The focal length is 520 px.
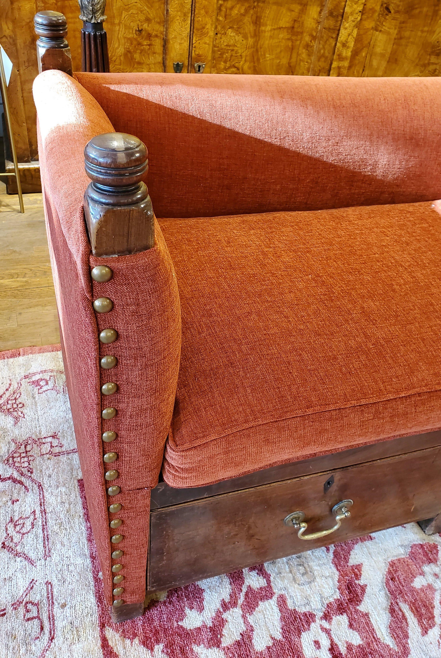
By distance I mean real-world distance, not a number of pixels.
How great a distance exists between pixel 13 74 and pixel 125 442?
1.74 metres

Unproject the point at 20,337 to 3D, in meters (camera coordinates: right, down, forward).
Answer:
(-0.54, 0.02, 1.42)

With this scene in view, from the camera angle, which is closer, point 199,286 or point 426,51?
point 199,286

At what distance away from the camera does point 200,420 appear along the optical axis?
2.24 feet

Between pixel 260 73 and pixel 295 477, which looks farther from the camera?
pixel 260 73

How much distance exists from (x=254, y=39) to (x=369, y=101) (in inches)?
45.1

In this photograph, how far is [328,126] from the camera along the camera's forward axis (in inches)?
45.7

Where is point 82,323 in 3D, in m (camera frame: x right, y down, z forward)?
(-0.15, -0.01, 0.56)

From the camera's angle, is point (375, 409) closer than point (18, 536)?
Yes

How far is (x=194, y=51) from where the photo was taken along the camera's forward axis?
2068 millimetres

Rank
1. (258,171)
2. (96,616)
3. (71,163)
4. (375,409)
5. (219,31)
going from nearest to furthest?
1. (71,163)
2. (375,409)
3. (96,616)
4. (258,171)
5. (219,31)

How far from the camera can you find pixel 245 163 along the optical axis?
113cm

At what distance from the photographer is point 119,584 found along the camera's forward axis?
32.8 inches

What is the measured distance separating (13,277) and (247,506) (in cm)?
114

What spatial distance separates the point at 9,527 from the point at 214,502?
465 mm

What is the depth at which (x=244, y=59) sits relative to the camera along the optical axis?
2.16m

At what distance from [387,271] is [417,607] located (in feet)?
2.05

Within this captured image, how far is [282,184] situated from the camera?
46.3 inches

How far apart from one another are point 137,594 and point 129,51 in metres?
1.89

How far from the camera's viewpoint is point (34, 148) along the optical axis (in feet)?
6.75

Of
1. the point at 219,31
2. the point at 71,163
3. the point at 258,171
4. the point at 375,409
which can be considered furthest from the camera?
the point at 219,31

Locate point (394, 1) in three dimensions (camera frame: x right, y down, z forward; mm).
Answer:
(735, -1382, 2207)

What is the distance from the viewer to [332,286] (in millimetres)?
915
